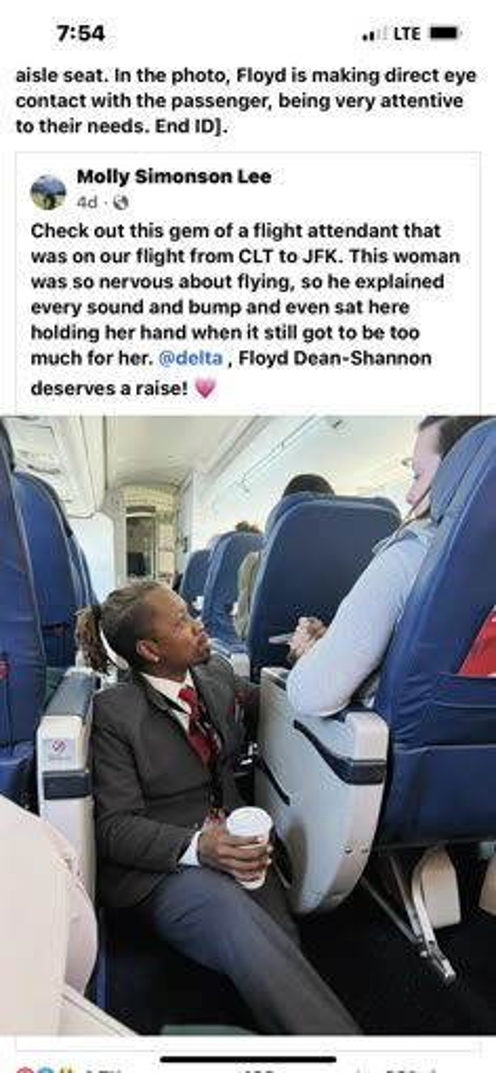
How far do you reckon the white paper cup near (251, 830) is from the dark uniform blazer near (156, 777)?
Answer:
1.0ft
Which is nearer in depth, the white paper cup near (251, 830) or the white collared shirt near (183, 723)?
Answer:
the white paper cup
